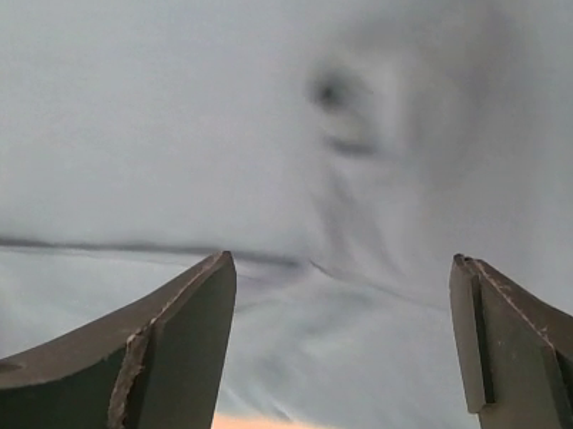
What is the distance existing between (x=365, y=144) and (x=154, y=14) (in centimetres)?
17.0

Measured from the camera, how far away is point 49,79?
0.428 metres

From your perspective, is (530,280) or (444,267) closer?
(530,280)

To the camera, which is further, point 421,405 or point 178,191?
point 178,191

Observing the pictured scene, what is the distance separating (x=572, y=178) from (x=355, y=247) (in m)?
0.117

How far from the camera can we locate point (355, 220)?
30.3 centimetres

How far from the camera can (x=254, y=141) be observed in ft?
1.095

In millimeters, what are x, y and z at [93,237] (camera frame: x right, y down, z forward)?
(-138, 16, 421)

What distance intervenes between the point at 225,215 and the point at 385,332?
0.122 meters

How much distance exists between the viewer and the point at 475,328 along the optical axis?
4.98 inches

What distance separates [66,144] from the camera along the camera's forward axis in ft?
1.398

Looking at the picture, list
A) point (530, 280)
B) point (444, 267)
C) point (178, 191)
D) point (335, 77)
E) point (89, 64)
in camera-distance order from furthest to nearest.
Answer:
point (89, 64) > point (178, 191) > point (335, 77) > point (444, 267) > point (530, 280)

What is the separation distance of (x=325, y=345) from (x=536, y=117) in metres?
0.170

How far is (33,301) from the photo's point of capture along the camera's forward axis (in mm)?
470

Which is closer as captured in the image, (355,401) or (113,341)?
(113,341)

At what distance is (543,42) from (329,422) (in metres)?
0.237

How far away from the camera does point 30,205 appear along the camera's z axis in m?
0.457

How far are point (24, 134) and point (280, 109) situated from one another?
0.771 feet

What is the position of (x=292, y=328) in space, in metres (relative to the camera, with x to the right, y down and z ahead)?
(0.005, 0.067, 0.334)

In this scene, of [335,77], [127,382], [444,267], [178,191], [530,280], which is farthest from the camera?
[178,191]

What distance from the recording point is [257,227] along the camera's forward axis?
1.114 feet

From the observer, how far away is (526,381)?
8.9 cm

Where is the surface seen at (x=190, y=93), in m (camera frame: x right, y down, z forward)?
(-0.059, -0.076, 0.356)
